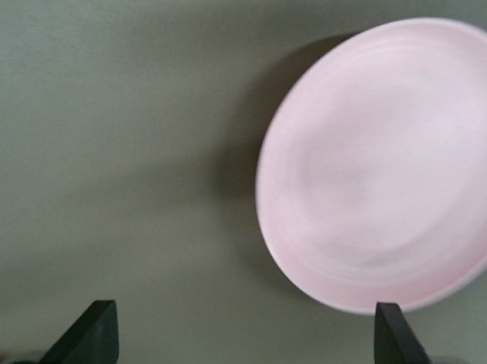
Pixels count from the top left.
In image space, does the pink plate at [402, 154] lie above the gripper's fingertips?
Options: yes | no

yes

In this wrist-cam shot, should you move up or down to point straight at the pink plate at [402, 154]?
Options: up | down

up

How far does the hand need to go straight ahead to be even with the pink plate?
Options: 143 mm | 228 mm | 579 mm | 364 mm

143 mm

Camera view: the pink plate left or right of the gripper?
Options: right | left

right

